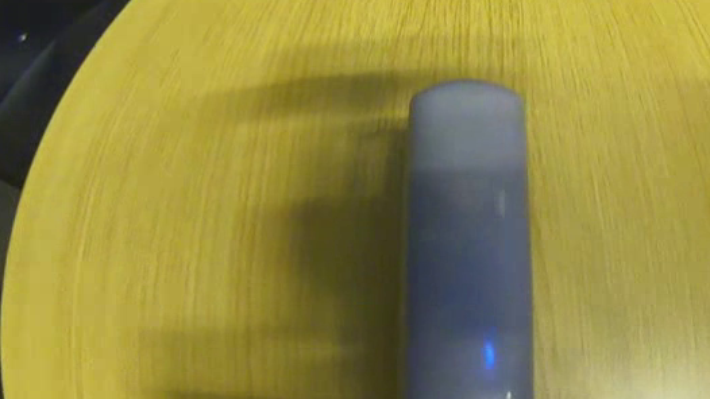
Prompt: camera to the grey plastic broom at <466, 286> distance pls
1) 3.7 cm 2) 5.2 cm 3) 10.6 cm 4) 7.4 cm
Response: 3

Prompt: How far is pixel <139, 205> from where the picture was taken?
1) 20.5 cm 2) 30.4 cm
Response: 1

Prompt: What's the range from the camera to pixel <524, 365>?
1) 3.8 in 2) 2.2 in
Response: 1

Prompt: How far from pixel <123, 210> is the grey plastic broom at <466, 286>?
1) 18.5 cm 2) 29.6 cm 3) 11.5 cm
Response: 1

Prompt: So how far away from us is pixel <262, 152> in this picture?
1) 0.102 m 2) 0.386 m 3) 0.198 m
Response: 3

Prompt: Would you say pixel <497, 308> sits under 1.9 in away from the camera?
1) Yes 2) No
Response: 2

